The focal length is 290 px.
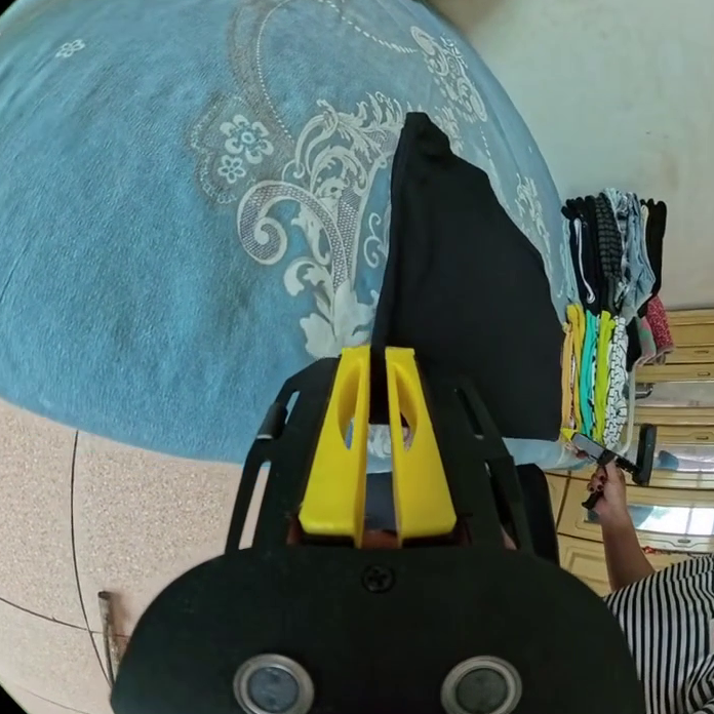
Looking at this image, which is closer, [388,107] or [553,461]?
[388,107]

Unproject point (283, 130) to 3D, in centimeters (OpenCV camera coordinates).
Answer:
(-7.5, -21.8, 22.4)

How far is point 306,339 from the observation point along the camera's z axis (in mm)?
241

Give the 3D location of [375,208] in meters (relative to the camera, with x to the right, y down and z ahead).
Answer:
(0.020, -0.169, 0.303)

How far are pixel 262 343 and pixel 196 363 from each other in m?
0.05

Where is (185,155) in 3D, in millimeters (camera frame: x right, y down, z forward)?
(-136, -155, 168)

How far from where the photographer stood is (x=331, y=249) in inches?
10.29

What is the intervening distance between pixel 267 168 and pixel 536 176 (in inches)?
42.49

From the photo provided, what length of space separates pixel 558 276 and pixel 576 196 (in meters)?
0.64

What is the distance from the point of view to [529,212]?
0.72 meters

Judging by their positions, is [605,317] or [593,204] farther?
[593,204]

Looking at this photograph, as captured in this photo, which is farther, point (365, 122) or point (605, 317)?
point (605, 317)

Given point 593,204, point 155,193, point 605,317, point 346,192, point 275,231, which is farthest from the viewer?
point 593,204

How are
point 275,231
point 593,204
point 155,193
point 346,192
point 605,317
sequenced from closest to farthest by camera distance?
point 155,193, point 275,231, point 346,192, point 605,317, point 593,204

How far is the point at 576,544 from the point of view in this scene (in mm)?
1615

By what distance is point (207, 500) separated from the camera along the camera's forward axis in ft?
2.57

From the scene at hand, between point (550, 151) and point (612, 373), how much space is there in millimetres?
999

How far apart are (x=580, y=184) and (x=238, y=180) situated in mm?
1590

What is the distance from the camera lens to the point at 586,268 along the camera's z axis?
96.7 centimetres

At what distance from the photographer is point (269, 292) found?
0.733ft

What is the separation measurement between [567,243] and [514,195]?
688 millimetres

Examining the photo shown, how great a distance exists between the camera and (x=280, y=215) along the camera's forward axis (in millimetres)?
228

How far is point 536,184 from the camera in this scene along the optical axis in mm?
807
